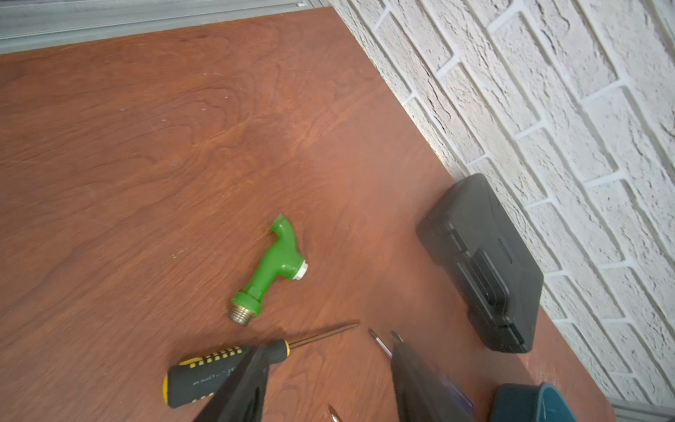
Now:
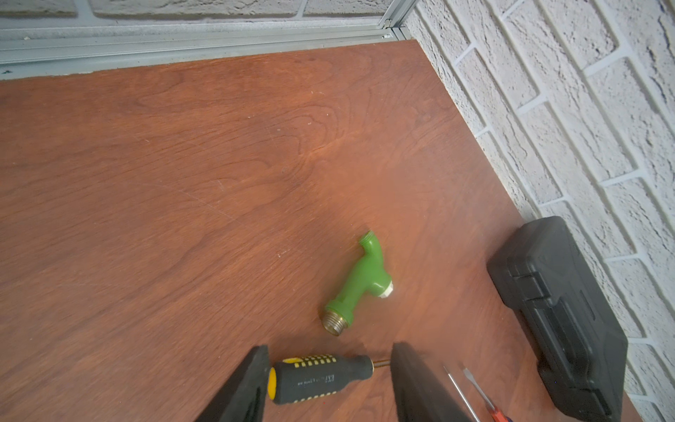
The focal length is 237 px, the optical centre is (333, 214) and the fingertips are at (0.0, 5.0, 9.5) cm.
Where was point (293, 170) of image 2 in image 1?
[186, 163]
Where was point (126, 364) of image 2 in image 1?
out of view
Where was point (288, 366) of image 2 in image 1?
[182, 368]
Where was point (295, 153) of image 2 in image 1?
[187, 144]
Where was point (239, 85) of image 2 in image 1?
[106, 73]
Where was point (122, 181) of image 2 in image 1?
out of view
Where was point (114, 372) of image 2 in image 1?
out of view
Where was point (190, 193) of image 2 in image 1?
[47, 205]
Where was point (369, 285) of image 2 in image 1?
[280, 270]
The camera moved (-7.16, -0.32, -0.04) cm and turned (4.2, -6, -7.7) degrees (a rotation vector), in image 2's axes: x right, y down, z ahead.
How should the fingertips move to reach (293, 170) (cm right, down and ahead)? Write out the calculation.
Match in image 1: (186, 163)
Lens distortion: small
Without the rotation = (186, 163) rotated by (-4.2, 6, 7.7) degrees = (226, 167)
Shift in x = 226 − 293 = -67 px
Pixels from centre = 226 − 333 = -107 px
Depth = (focal length × move right − pixels from centre × move ahead) / shift = (237 × (-7.16) − (-107) × (-0.04)) / (-67) = (-1696.92 − 4.28) / (-67) = -1701.2 / (-67) = 25.4 cm
Right of the camera ≈ -4.3 cm
Down from the camera ≈ -4.4 cm
From the fingertips = (right, down, depth) − fingertips = (-4.3, -4.4, 25.4) − (0.0, 5.0, 9.5) = (-4.3, -9.4, 15.9) cm
If I closed now, would that point be between the fingertips? no
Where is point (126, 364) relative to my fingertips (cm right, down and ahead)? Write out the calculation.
Match in image 1: out of view, so can't triangulate
Estimated depth ≈ 15.2 cm
Right of the camera ≈ -13.4 cm
Down from the camera ≈ 9.0 cm
From the fingertips = (right, down, depth) − fingertips = (-13.4, 9.0, 15.2) − (0.0, 5.0, 9.5) = (-13.4, 4.0, 5.7) cm
If I closed now, would that point be between the fingertips? no
